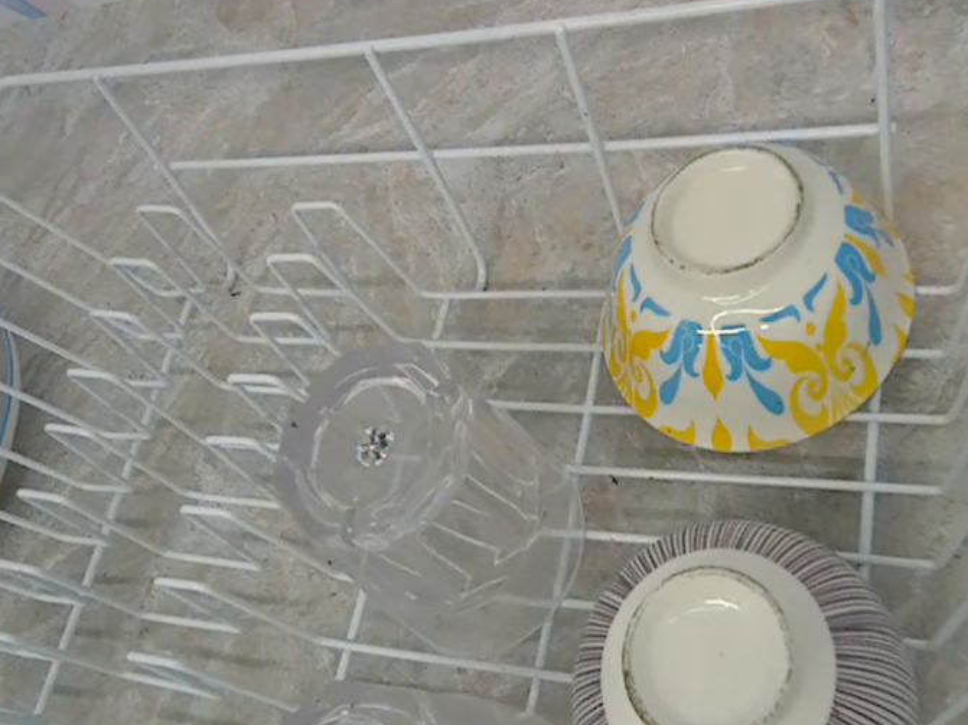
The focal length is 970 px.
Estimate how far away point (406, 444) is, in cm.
30.2
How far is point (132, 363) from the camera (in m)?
0.52
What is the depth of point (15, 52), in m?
0.68
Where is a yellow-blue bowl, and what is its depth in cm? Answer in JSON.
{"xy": [758, 306], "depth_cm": 32.6}
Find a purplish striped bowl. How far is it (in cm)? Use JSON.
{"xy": [743, 702], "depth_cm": 26.5}
